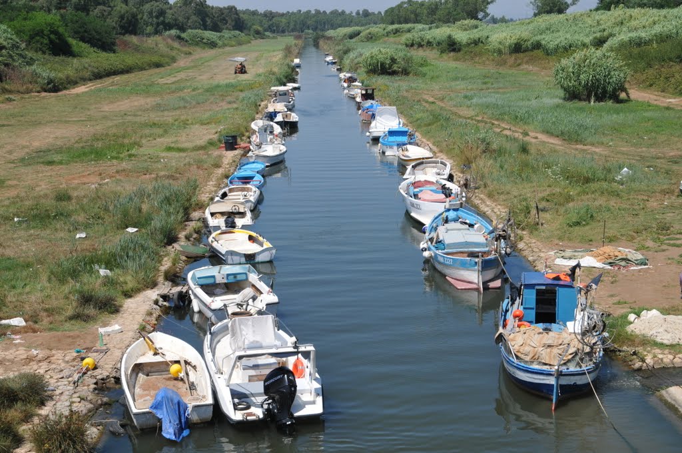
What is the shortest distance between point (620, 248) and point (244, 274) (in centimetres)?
1146

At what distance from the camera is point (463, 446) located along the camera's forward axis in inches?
564

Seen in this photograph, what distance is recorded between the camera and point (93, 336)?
18250 mm

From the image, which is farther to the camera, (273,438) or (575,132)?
(575,132)

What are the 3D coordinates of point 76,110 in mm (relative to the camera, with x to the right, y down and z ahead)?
(-22156, -9751, 61750)

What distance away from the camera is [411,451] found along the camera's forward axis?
1410 cm

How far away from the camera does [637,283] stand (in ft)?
67.2

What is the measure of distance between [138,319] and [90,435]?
17.8 ft

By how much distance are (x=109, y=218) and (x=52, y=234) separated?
7.81 feet

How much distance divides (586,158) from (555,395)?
68.4ft

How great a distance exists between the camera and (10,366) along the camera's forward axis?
16.5 meters

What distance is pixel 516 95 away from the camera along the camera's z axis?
59.8 metres

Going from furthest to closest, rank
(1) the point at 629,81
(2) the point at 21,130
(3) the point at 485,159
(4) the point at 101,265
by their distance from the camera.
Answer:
(1) the point at 629,81, (2) the point at 21,130, (3) the point at 485,159, (4) the point at 101,265

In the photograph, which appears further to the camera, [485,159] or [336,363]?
[485,159]

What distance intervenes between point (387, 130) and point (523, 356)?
30.9 m

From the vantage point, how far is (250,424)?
14.9m

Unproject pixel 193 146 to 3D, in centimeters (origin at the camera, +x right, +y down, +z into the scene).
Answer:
(-882, -480, 4400)

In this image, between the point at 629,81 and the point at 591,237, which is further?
the point at 629,81

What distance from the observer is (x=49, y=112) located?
59750mm

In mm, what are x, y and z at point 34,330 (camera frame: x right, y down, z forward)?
(-7631, 2577, 18312)

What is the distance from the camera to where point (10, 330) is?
18.2m

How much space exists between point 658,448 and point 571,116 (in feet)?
118

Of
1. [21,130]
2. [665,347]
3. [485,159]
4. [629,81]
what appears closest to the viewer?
[665,347]
